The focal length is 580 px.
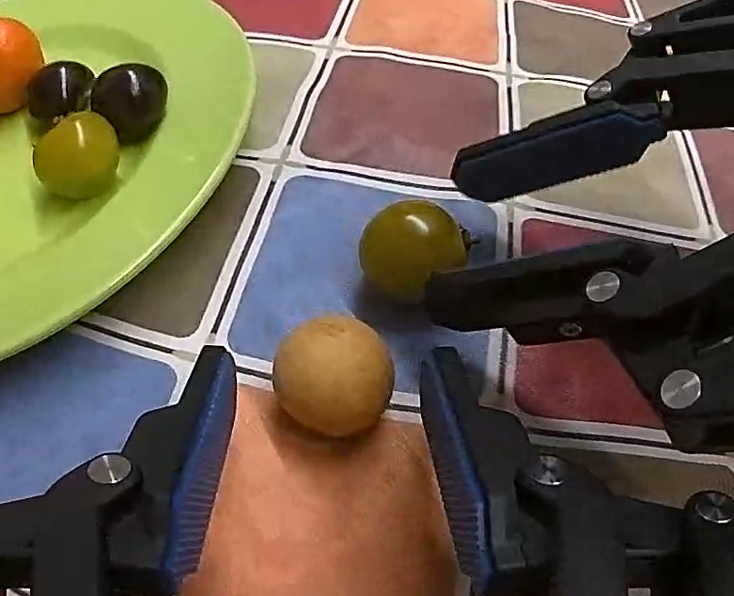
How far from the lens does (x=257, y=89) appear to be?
0.21 meters

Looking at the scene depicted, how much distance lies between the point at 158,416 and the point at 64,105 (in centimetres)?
14.0

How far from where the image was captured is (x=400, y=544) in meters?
0.12

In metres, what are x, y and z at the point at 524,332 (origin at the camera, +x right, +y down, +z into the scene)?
(0.034, 0.008, 0.123)

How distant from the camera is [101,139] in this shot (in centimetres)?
16.0

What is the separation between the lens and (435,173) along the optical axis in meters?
0.19

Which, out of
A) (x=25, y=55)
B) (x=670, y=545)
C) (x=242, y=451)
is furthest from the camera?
(x=25, y=55)

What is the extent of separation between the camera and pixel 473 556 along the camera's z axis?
7.6 centimetres

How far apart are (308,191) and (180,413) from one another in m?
0.10

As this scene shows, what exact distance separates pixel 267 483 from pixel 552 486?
73 millimetres

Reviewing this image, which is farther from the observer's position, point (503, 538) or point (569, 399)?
point (569, 399)

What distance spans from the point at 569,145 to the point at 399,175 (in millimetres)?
66

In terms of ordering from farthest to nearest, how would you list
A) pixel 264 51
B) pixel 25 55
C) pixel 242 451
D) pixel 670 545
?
pixel 264 51 > pixel 25 55 > pixel 242 451 > pixel 670 545

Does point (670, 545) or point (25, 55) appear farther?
point (25, 55)

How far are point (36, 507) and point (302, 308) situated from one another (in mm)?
96

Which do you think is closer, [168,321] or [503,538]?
[503,538]

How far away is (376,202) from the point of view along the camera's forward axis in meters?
0.18

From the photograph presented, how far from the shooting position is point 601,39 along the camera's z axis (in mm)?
245

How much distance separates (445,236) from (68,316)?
9.7cm

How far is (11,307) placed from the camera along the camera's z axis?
0.13m

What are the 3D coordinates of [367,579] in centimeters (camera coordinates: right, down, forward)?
(0.1, 6.3, 11.8)

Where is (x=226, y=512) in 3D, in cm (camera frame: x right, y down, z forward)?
(-3.2, 5.1, 12.5)

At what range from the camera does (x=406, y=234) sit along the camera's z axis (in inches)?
5.68
